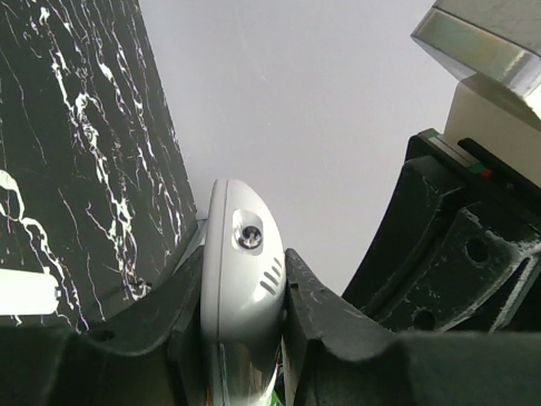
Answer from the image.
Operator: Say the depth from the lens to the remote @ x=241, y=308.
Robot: 9.0 centimetres
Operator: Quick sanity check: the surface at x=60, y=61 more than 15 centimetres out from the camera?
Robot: yes
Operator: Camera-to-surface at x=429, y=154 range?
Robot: 15.9 centimetres
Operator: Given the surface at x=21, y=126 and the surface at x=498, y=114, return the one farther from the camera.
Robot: the surface at x=21, y=126
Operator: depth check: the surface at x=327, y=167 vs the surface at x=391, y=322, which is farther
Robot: the surface at x=327, y=167
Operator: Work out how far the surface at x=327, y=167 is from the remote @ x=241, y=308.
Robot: 65.9 centimetres
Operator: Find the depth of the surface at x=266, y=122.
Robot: 71.5 centimetres
